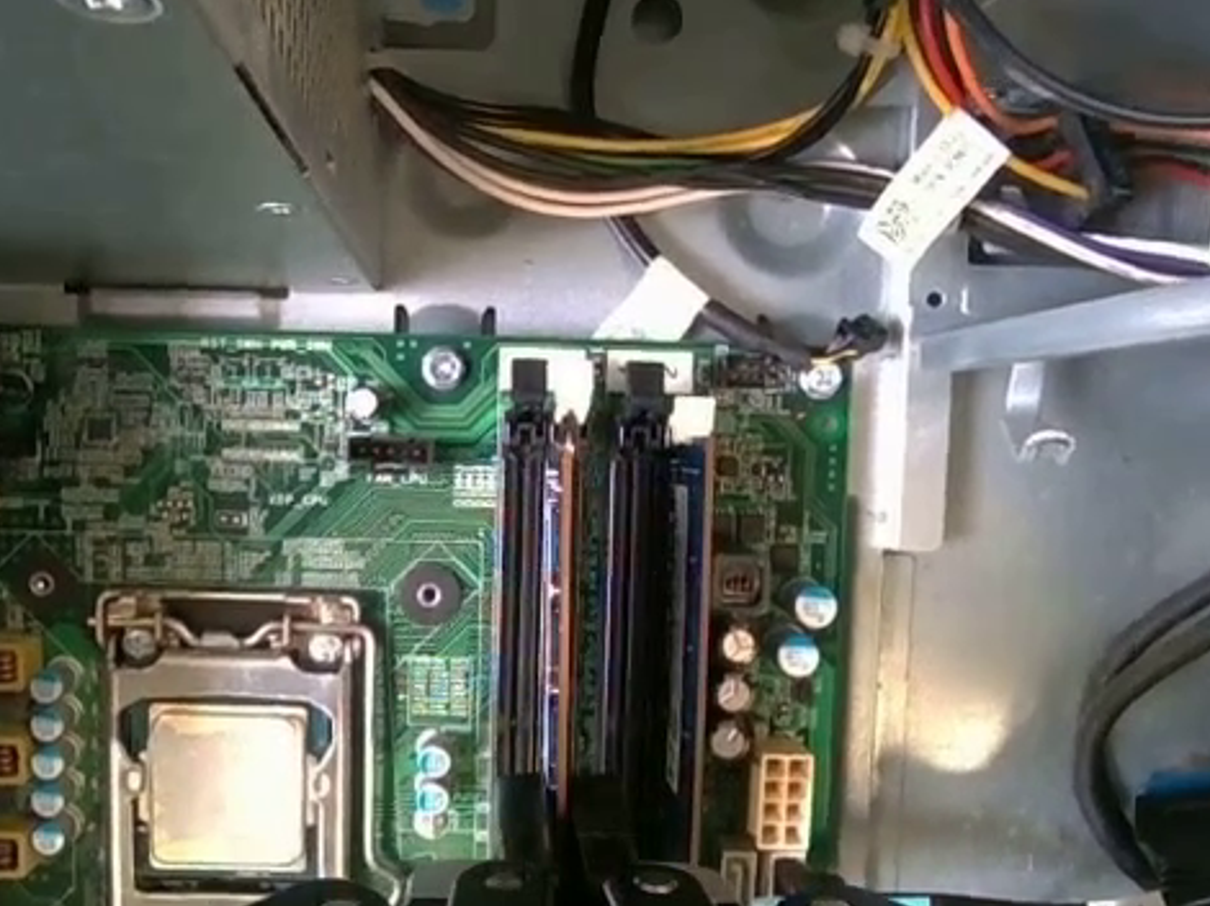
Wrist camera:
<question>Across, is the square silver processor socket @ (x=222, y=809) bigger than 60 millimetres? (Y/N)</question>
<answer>N</answer>
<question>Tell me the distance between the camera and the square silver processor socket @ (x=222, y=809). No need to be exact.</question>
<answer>Roughly 195 millimetres</answer>
